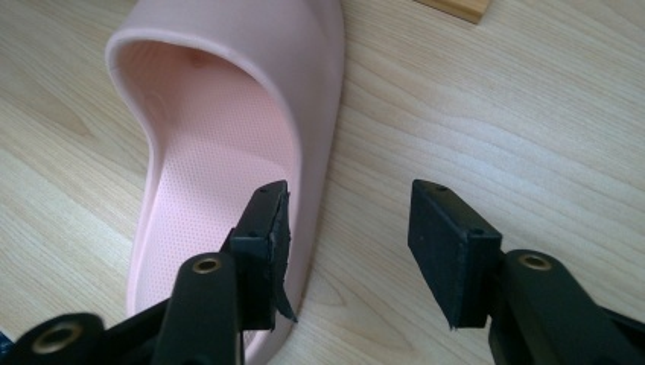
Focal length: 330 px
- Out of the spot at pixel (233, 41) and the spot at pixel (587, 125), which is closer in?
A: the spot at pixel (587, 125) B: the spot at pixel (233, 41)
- B: the spot at pixel (233, 41)
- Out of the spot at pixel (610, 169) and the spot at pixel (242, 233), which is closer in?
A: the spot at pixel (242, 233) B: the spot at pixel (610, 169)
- A: the spot at pixel (242, 233)
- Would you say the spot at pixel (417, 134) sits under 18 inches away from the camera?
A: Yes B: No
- A: Yes
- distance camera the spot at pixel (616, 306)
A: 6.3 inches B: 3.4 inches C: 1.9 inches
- A: 6.3 inches
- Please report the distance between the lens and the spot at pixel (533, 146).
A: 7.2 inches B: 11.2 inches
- A: 7.2 inches
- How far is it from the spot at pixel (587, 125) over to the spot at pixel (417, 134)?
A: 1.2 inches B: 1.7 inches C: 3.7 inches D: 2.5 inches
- C: 3.7 inches
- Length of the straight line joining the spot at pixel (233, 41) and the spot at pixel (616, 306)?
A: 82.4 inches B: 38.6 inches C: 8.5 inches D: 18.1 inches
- C: 8.5 inches
